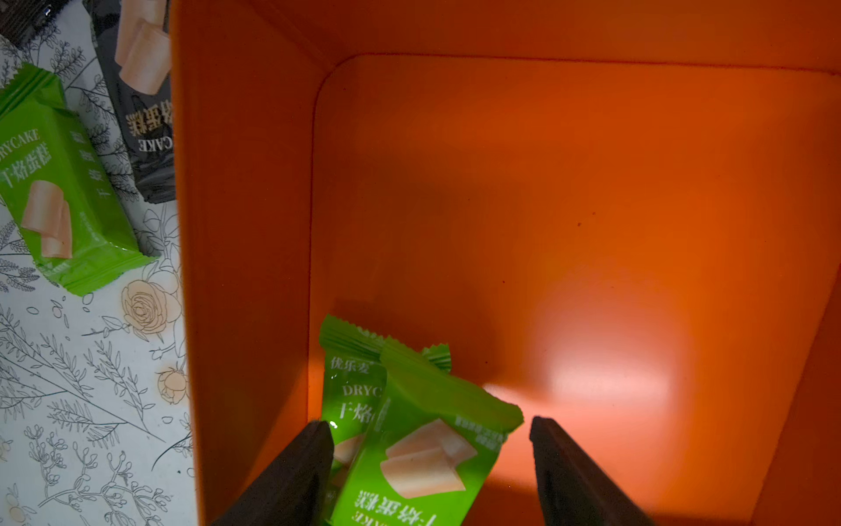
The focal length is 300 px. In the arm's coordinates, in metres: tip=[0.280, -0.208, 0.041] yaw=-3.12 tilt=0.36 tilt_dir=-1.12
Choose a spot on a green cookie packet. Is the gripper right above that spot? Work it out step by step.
Green cookie packet: pixel (439, 430)
Spot straight below the gripper: (426, 432)
Gap right in the picture ≈ 0.005 m
Gap up in the picture ≈ 0.004 m
Picture right, in the arm's axes = (cos(yaw), sin(yaw)) = (cos(-3.12), sin(-3.12)) = (-1.000, -0.022)
Picture up, in the arm's axes = (-sin(yaw), cos(yaw)) = (0.022, -1.000)
Move = gap right * picture right + gap up * picture up = 0.005 * (-1.000, -0.022) + 0.004 * (0.022, -1.000) = (-0.005, -0.004) m
Target = tip + move = (0.280, -0.208) + (-0.005, -0.004) = (0.275, -0.212) m
Distance to move = sqrt((-0.005)^2 + (-0.004)^2) = 0.006 m
Lined up (within 0.02 m)? 0.006 < 0.02, so yes
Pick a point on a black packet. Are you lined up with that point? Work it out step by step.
Black packet: pixel (138, 90)
Spot straight below the gripper: (426, 432)
Gap right in the picture ≈ -0.112 m
Gap up in the picture ≈ 0.109 m
Picture right, in the arm's axes = (cos(yaw), sin(yaw)) = (cos(-3.12), sin(-3.12)) = (-1.000, -0.022)
Picture up, in the arm's axes = (-sin(yaw), cos(yaw)) = (0.022, -1.000)
Move = gap right * picture right + gap up * picture up = -0.112 * (-1.000, -0.022) + 0.109 * (0.022, -1.000) = (0.114, -0.107) m
Target = tip + move = (0.280, -0.208) + (0.114, -0.107) = (0.394, -0.315) m
Distance to move = sqrt(0.114^2 + (-0.107)^2) = 0.156 m
Lined up (within 0.02 m)? 0.156 >= 0.02, so no
